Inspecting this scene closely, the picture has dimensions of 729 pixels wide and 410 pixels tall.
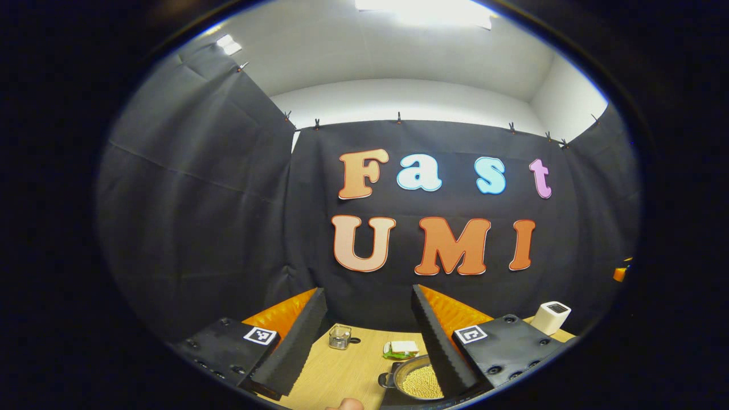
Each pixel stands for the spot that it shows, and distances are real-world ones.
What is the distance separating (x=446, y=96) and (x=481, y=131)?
1.61 metres

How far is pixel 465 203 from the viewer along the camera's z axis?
0.78 m

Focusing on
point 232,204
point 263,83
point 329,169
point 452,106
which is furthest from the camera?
point 263,83

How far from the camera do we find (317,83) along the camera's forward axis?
2430 mm

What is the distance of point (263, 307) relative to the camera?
0.60m

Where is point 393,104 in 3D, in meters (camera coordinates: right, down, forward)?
(0.376, -1.483, 2.001)

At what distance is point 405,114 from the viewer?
3.679 ft

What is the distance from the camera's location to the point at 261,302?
1.969 feet

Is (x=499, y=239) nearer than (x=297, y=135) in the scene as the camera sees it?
Yes

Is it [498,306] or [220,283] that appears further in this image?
[498,306]

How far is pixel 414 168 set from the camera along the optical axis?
0.89 meters

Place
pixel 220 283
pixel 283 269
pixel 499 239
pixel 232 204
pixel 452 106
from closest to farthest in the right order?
pixel 220 283 → pixel 232 204 → pixel 499 239 → pixel 283 269 → pixel 452 106

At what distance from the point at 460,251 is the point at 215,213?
3.350 feet

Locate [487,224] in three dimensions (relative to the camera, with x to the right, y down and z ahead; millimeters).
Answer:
(581, 102, 712)

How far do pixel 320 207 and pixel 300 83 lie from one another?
295.3cm

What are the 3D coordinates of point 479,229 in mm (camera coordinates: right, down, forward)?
(535, 128, 721)

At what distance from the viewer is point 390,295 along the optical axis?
0.79 m

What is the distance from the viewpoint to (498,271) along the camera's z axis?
0.66m

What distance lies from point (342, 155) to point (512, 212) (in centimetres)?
101.3

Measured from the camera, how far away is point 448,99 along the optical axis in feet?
6.02

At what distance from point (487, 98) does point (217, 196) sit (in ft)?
10.10

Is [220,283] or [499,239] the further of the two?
[499,239]

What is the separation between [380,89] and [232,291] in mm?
2896
